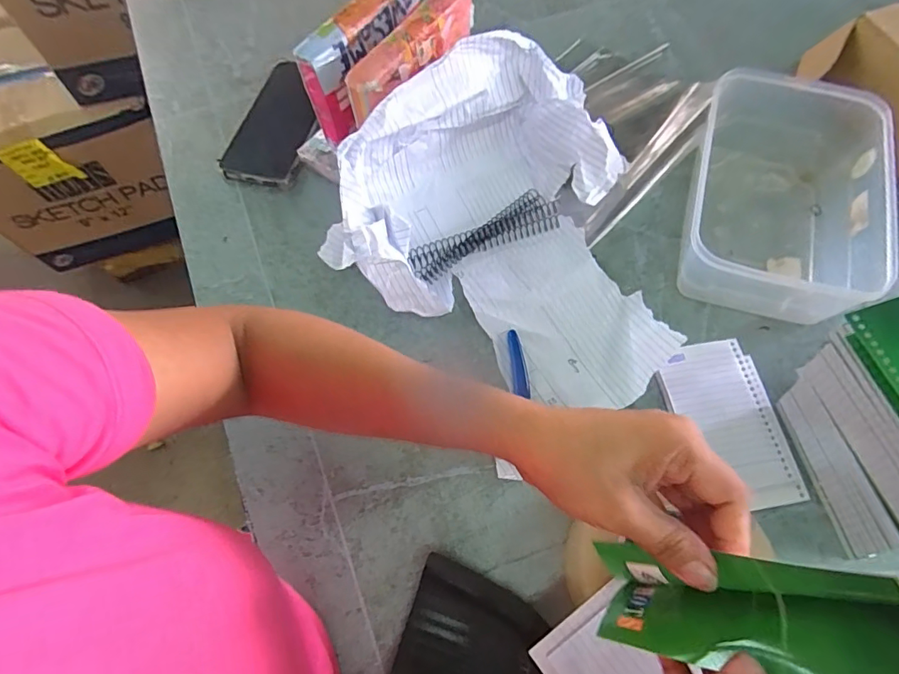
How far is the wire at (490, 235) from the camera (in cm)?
46.1
